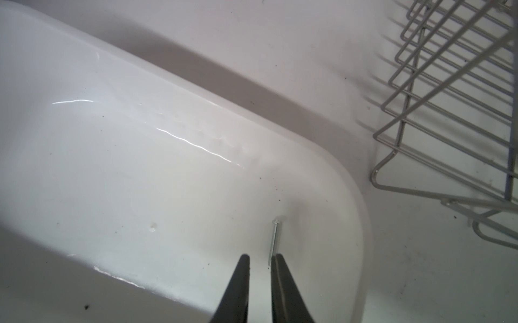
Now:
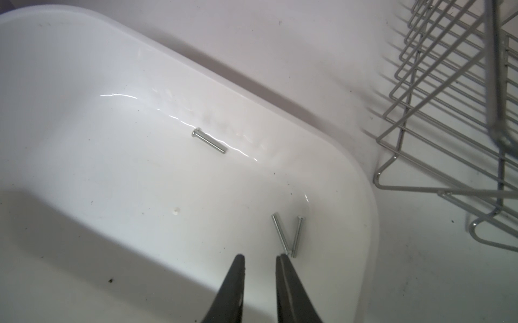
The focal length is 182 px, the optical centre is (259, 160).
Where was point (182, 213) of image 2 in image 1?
[159, 229]
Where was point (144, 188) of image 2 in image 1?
[115, 204]
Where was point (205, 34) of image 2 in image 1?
[177, 20]
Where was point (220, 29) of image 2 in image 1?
[193, 12]
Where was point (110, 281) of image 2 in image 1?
[86, 307]
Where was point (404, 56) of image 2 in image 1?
[406, 35]
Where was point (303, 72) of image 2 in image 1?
[292, 59]
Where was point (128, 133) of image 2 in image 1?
[93, 144]
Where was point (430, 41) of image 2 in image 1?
[440, 15]
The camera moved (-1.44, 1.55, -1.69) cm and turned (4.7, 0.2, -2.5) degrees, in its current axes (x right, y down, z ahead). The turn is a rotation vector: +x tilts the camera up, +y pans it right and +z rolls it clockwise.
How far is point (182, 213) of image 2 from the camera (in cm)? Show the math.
Same point in image 1: (159, 229)
Lens distortion: small
Corrected for the turn = (159, 229) rotated by (-4.7, -0.2, 2.5) degrees = (151, 242)
Shift in x = 151 − 182 = -31 px
Pixels from centre = 151 − 259 = -108 px
Depth = (focal length × move right − pixels from centre × move ahead) / shift = (182 × (-1.44) − (-108) × (-1.69)) / (-31) = (-262.08 − 182.52) / (-31) = -444.6 / (-31) = 14.3 cm
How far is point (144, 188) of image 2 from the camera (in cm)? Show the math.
Same point in image 1: (115, 204)
Lens distortion: small
Corrected for the turn = (115, 204) rotated by (-4.7, -0.2, 2.5) degrees = (109, 214)
Shift in x = 109 − 144 = -35 px
Pixels from centre = 109 − 259 = -150 px
Depth = (focal length × move right − pixels from centre × move ahead) / shift = (182 × (-1.44) − (-150) × (-1.69)) / (-35) = (-262.08 − 253.5) / (-35) = -515.58 / (-35) = 14.7 cm
